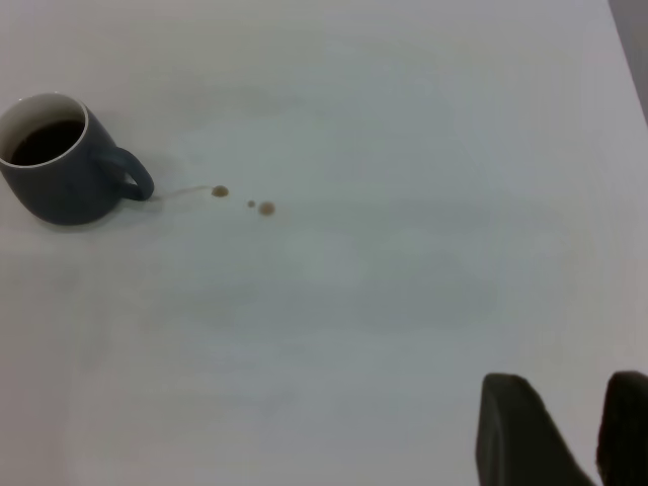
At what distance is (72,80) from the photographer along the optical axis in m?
0.652

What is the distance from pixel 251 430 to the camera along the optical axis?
0.466 metres

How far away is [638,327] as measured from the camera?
50.4 centimetres

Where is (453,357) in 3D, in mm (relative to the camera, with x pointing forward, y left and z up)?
(493, -107, -88)

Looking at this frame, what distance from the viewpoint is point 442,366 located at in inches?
19.28

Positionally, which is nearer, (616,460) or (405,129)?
(616,460)

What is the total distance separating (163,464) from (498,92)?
47.1cm

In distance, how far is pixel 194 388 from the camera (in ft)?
1.586

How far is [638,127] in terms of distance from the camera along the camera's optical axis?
60.9 centimetres

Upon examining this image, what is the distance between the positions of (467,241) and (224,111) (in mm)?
276

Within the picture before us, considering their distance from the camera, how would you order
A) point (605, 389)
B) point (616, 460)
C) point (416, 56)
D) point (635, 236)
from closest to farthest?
point (616, 460), point (605, 389), point (635, 236), point (416, 56)

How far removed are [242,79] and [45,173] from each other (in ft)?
0.781

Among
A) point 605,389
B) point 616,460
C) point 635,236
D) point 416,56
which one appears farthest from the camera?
point 416,56

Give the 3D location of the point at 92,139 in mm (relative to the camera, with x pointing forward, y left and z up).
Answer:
(508, 185, 89)

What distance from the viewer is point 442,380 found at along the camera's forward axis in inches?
19.05

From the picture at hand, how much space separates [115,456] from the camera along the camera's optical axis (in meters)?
0.458

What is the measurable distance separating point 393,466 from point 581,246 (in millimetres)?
254

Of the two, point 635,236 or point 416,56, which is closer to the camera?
point 635,236

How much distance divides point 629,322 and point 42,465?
0.469 meters

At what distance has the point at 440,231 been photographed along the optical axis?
0.552 m

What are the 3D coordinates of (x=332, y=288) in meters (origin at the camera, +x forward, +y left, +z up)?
(0.526, -0.012, -0.034)

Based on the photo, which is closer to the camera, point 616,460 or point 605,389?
point 616,460

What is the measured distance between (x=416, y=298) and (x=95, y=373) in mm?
267
